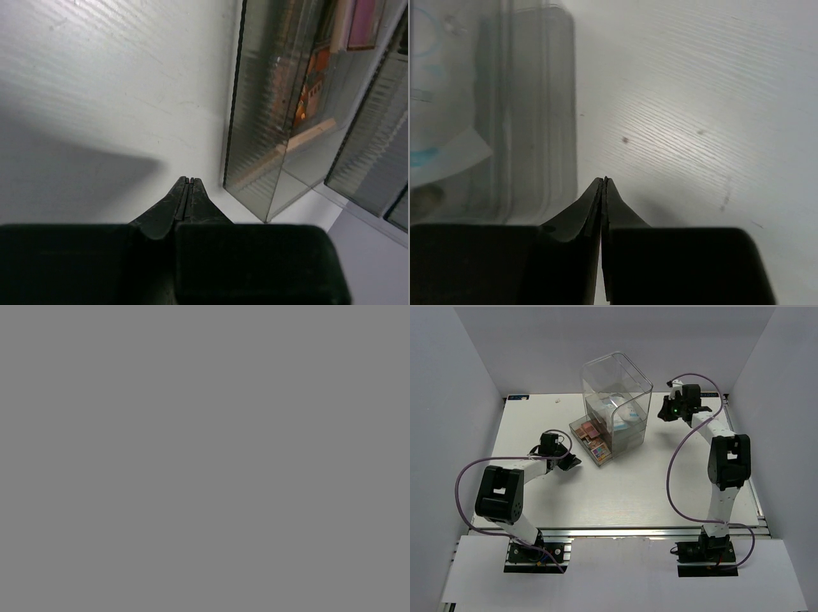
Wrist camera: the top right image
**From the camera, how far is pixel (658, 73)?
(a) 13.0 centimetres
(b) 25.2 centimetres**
b

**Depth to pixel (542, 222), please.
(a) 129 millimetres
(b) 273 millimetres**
b

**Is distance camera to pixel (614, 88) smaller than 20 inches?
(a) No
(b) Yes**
b

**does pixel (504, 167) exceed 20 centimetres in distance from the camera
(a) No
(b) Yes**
b

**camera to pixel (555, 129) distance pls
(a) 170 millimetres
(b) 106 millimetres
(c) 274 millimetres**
c

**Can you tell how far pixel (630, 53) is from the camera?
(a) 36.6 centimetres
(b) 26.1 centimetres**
b

